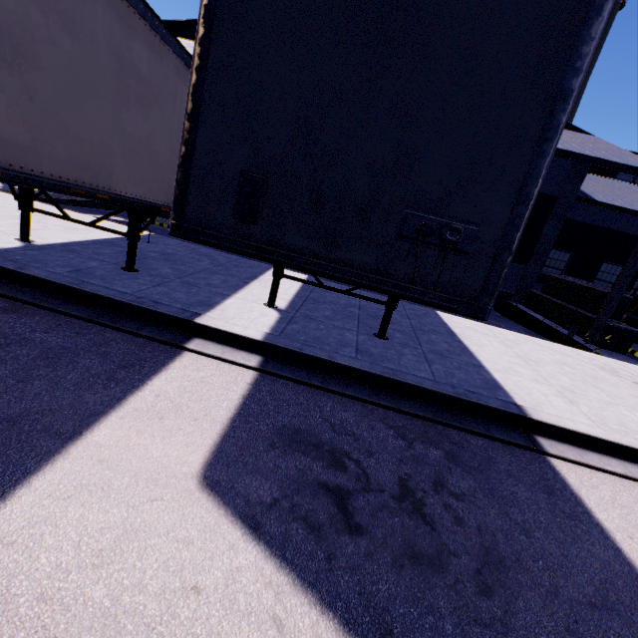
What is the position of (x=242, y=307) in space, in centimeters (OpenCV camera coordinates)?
(-138, -21, 579)

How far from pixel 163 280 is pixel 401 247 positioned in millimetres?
5184

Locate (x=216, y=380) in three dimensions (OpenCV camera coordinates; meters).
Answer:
(-1.27, 0.76, 3.96)

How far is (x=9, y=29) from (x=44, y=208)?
8.14 m

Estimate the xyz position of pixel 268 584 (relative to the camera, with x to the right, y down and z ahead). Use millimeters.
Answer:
(-320, 1687, 2025)

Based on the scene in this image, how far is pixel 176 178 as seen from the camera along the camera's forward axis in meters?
2.47

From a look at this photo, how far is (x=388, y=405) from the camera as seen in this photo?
14.0ft

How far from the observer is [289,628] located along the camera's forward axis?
1845mm

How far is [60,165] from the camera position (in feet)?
13.1

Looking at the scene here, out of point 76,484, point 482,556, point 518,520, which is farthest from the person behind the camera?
point 518,520

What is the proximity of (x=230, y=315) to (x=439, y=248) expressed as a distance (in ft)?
12.5

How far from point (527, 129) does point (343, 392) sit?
3.31 meters

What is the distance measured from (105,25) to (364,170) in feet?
14.6

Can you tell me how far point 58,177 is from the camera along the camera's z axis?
4.02 meters

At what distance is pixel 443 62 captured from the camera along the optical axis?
2.10 m

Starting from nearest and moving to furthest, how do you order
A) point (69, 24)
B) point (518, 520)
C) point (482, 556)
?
point (482, 556) < point (518, 520) < point (69, 24)

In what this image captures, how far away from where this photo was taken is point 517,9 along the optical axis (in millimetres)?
1994

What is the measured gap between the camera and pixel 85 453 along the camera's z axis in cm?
258

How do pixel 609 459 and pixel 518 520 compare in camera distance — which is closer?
pixel 518 520

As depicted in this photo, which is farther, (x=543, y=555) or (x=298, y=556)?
(x=543, y=555)

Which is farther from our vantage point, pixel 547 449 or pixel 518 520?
pixel 547 449

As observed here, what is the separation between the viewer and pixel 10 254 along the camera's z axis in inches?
214

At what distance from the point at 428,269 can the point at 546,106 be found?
1.26m
